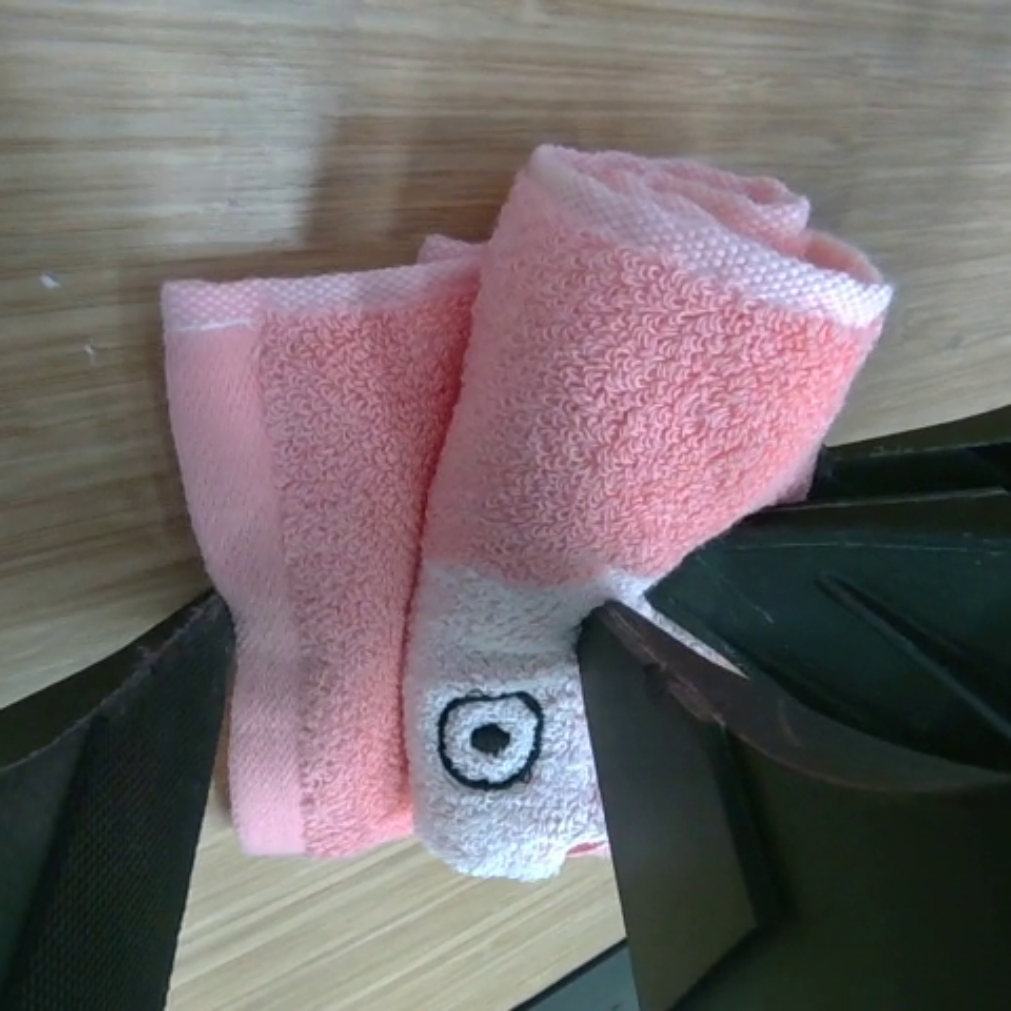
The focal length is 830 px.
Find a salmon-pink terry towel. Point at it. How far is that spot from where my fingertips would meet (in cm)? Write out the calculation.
Where the fingertips would meet: at (410, 611), depth ≈ 14.9 cm
Salmon-pink terry towel: at (672, 338), depth ≈ 10.6 cm
Forward = object depth - fingertip depth = 10.6 - 14.9 = -4.3 cm
Right of the fingertips ≈ 3.4 cm
Down from the fingertips ≈ -4.0 cm
Total distance = sqrt(forward^2 + right^2 + down^2) = sqrt((-4.3)^2 + 3.4^2 + (-4.0)^2) = 6.8 cm
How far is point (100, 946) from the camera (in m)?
0.09
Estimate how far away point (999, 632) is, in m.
0.14
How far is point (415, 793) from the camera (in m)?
0.16
